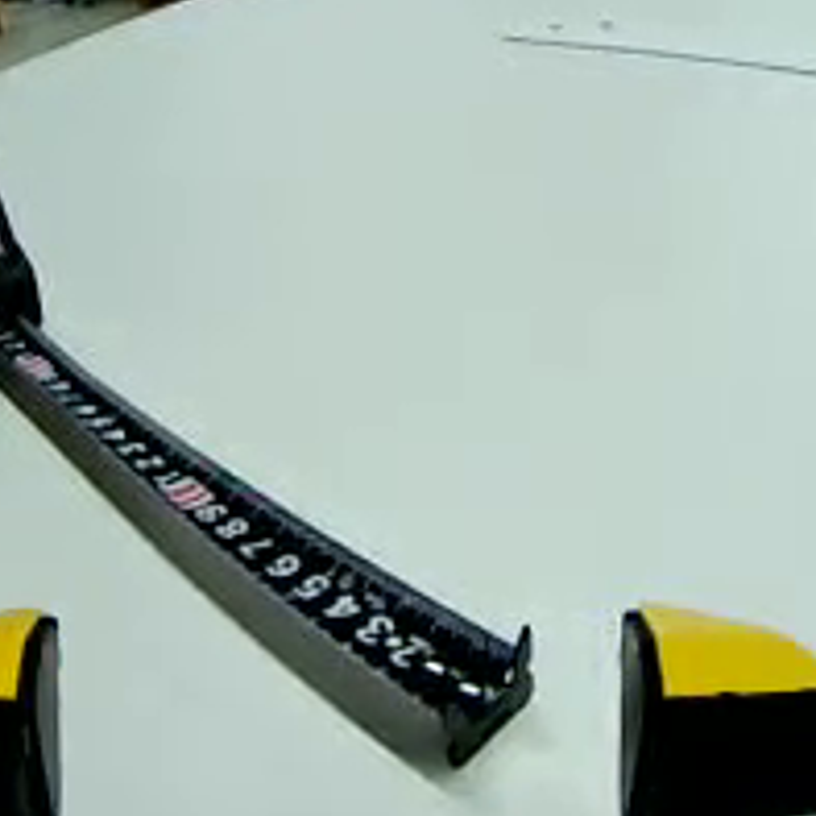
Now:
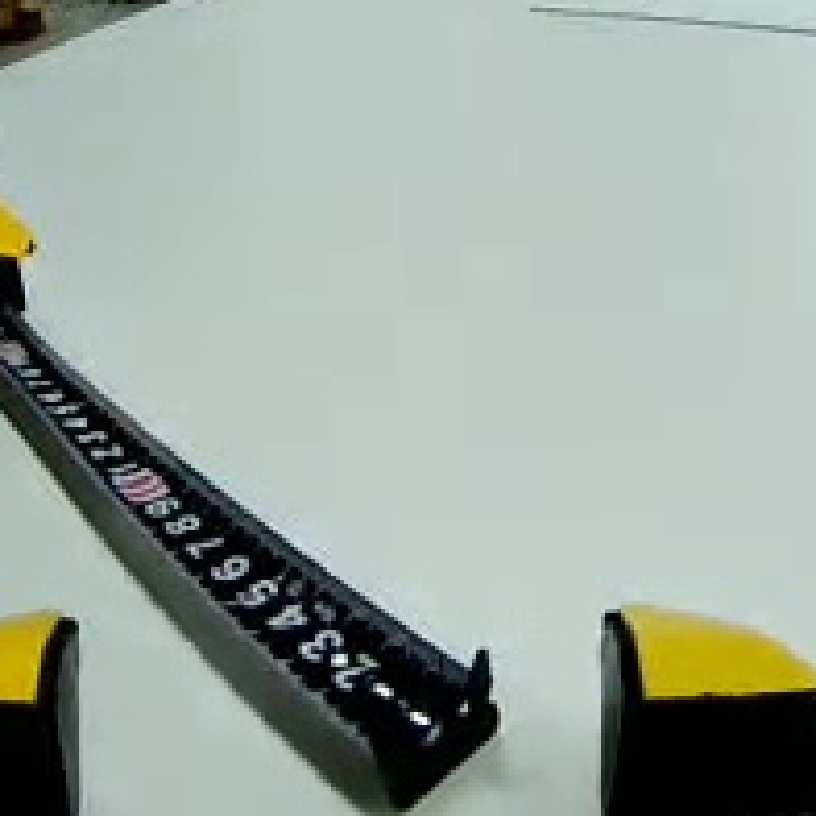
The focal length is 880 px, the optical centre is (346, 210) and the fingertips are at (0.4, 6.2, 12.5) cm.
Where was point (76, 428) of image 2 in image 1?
[115, 440]
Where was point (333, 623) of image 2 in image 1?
[384, 610]
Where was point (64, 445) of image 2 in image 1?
[106, 455]
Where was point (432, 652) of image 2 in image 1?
[478, 631]
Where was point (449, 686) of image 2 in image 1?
[495, 660]
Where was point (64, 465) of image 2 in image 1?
[106, 475]
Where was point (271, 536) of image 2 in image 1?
[317, 536]
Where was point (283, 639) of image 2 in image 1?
[341, 626]
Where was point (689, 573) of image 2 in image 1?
[690, 565]
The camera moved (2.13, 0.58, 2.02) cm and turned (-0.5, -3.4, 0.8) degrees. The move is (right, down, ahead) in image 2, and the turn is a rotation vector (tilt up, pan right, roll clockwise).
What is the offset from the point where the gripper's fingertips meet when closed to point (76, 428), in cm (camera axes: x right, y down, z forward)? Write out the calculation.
Same point in image 1: (115, 440)
Lens distortion: noticeable, but triangulation still works here
With the camera's turn undone = (115, 440) rotated by (0.5, 3.4, -0.8) degrees = (174, 432)
Parallax in x = 174 - 76 = 98 px
Pixels from centre = 174 - 346 = -172 px
Depth = (focal length · move right - pixels from centre · move ahead) / parallax = (880 · 2.13 - (-172) · 2.02) / 98 = (1874.4 - (-347.44)) / 98 = 2221.84 / 98 = 22.7 cm
Right of the camera ≈ -7.4 cm
Down from the camera ≈ 6.0 cm
From the fingertips = (right, down, depth) - fingertips = (-7.4, 6.0, 22.7) - (0.4, 6.2, 12.5) = (-7.8, -0.2, 10.2) cm
Between the fingers? no
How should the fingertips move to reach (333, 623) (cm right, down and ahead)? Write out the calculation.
Same point in image 1: (384, 610)
Lens distortion: noticeable, but triangulation still works here
With the camera's turn undone = (384, 610) rotated by (0.5, 3.4, -0.8) degrees = (442, 602)
Parallax in x = 442 - 333 = 109 px
Pixels from centre = 442 - 346 = 96 px
Depth = (focal length · move right - pixels from centre · move ahead) / parallax = (880 · 2.13 - 96 · 2.02) / 109 = (1874.4 - 193.92) / 109 = 1680.48 / 109 = 15.4 cm
Right of the camera ≈ -0.3 cm
Down from the camera ≈ 7.8 cm
From the fingertips = (right, down, depth) - fingertips = (-0.3, 7.8, 15.4) - (0.4, 6.2, 12.5) = (-0.7, 1.6, 2.9) cm
Between the fingers? no
